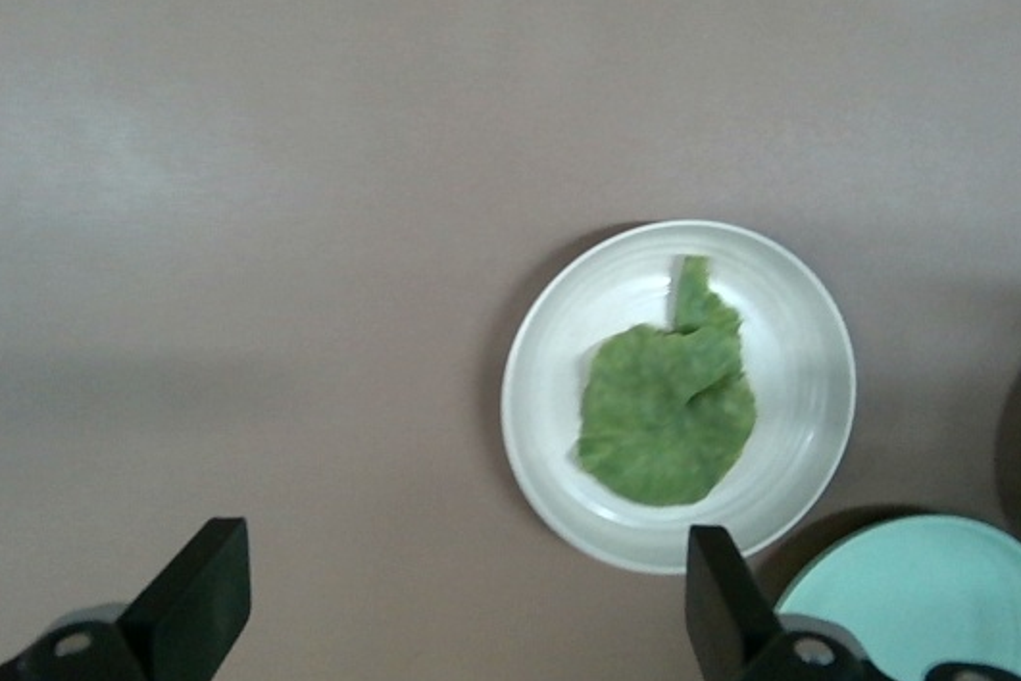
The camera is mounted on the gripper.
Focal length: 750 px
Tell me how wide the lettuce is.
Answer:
11.5 cm
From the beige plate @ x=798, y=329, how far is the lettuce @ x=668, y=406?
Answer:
8.6 cm
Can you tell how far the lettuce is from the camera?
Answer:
41.6 cm
